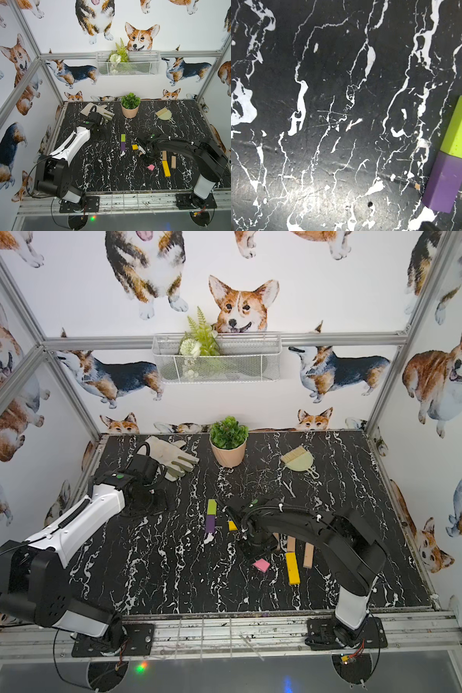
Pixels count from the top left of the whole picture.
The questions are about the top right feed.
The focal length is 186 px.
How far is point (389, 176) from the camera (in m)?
0.210
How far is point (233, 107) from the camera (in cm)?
17.7
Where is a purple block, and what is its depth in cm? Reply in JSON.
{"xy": [445, 183], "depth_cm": 20.3}
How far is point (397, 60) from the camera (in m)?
0.188
